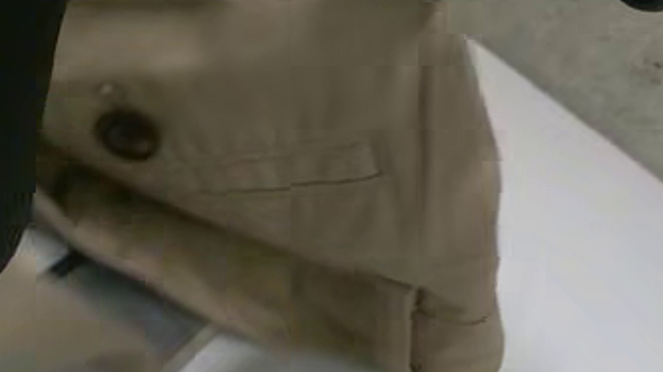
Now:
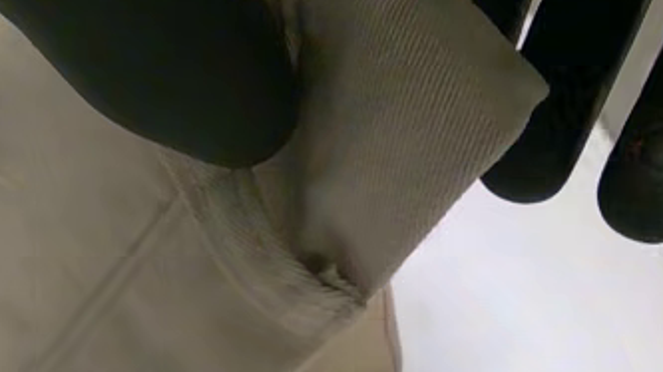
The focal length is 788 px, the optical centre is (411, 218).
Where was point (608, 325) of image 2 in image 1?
[576, 200]
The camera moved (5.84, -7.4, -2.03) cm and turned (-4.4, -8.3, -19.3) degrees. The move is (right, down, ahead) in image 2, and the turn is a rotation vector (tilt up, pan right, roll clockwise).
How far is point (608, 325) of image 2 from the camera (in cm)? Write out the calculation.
In image 1: (576, 200)
Lens distortion: small
With the camera's turn undone = (576, 200) rotated by (4.4, 8.3, 19.3) degrees = (705, 216)
Shift in y = 216 - 325 = -109 px
Pixels from centre = 216 - 218 = -2 px
Depth = (focal length * move down - pixels from centre * move ahead) / shift = (788 * (-7.4) - (-2) * (-2.03)) / (-109) = (-5831.2 - 4.06) / (-109) = -5835.26 / (-109) = 53.5 cm
